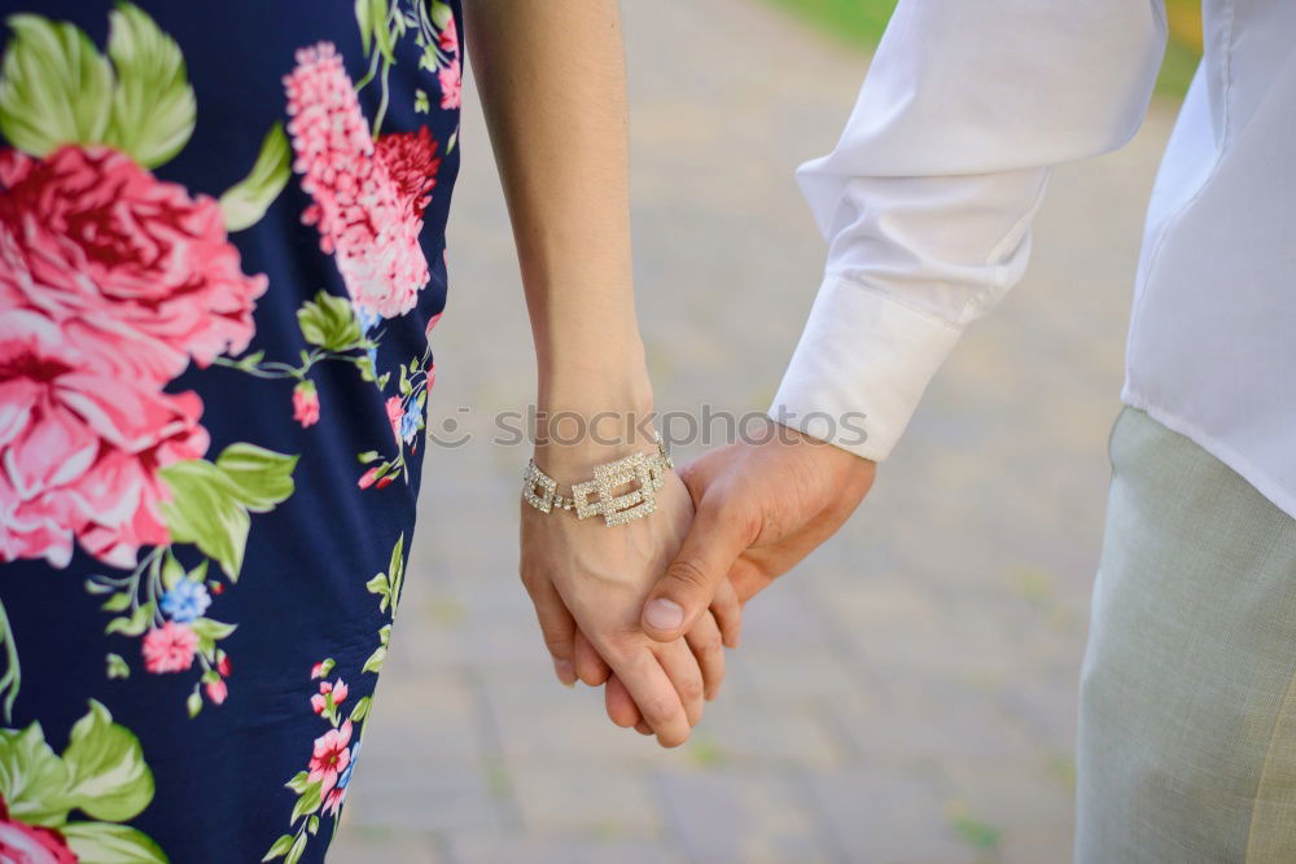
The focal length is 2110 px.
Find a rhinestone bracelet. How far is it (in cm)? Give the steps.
Pixel: (604, 488)
Edges: (522, 499), (665, 481)
Size in pixels = √((665 - 522)² + (499 - 481)²) = 144 px
Actual size ≈ 6.2 cm
Depth = focal length × actual size / size in pixels = 2110 × 6.2 / 144 = 90.8 cm
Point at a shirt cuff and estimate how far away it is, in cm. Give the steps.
Pixel: (861, 368)
Edges: (810, 435), (906, 306)
Size in pixels = √((906 - 810)² + (435 - 306)²) = 161 px
Actual size ≈ 7.6 cm
Depth = focal length × actual size / size in pixels = 2110 × 7.6 / 161 = 99.6 cm
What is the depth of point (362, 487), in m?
0.794
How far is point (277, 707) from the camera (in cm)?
78.0
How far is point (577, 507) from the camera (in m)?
0.911
